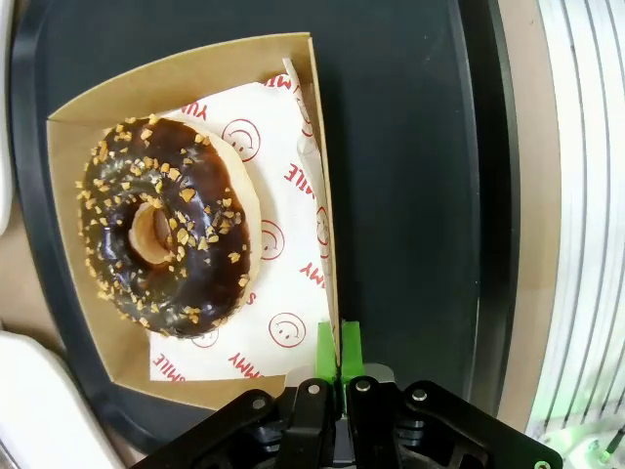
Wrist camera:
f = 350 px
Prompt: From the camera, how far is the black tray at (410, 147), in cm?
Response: 14.2 cm

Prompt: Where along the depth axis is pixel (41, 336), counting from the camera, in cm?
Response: 21.3 cm

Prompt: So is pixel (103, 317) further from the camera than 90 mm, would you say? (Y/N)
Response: Y

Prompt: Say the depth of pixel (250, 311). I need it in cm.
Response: 15.3 cm

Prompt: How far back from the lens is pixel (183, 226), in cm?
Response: 11.4 cm

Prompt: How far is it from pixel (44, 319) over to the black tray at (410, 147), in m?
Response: 0.269 m

